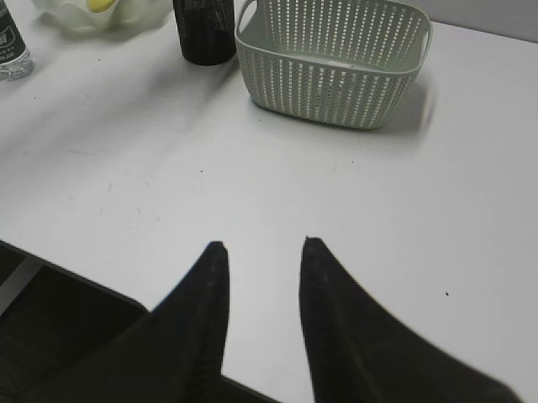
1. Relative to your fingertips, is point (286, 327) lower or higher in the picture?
lower
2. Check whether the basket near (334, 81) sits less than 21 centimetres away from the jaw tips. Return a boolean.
false
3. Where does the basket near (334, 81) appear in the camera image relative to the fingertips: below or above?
above
